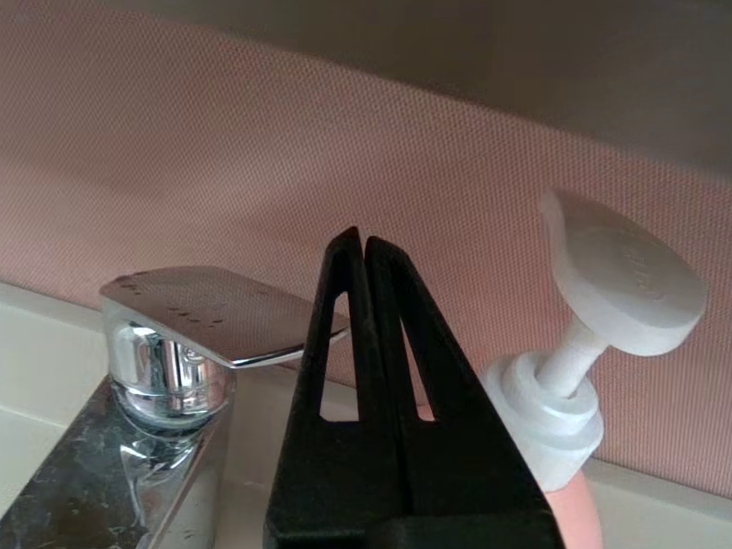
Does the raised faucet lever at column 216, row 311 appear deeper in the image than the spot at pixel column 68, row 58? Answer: nope
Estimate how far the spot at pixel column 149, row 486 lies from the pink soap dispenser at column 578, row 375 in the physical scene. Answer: 13 cm
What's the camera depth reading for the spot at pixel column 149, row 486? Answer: 17 cm
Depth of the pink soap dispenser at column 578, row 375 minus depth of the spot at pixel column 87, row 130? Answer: -7 cm
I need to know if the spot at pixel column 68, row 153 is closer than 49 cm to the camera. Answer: yep
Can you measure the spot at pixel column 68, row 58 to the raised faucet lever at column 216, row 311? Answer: 12 cm
